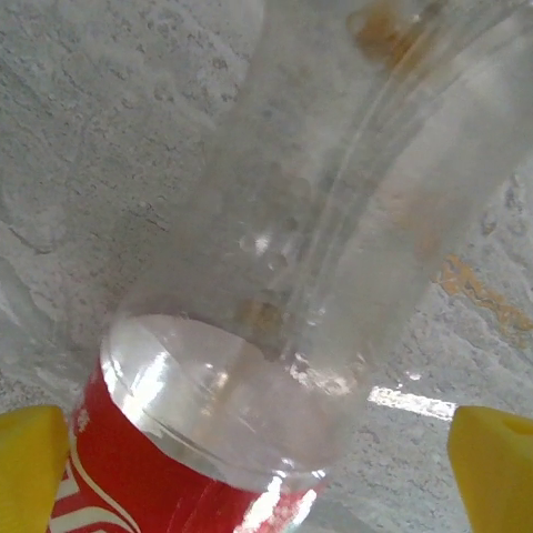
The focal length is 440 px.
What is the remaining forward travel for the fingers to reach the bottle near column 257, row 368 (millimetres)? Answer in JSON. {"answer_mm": 37}
